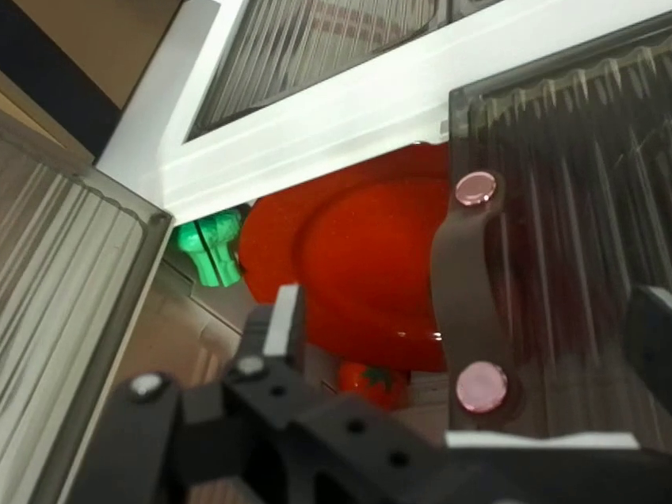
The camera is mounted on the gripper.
Is it the case that the red plate at column 360, row 253 is closer to the camera than point column 154, row 22? Write 1 for yes and 0 for no. 1
what depth is point column 162, row 402 at
[meters] Leave out the unit. 0.104
Along the viewing direction, how far away is point column 298, row 357 in meters? Leave out the unit. 0.127
